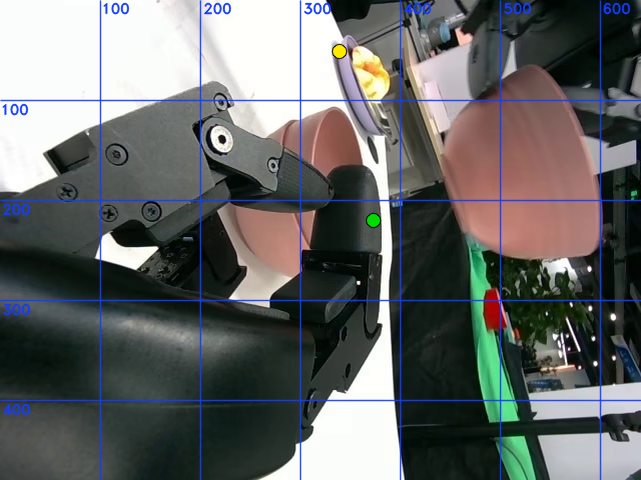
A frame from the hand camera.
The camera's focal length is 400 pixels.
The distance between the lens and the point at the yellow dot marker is 25.6 inches.
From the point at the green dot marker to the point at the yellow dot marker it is 23.7 inches.
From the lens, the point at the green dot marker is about 5.3 inches away.
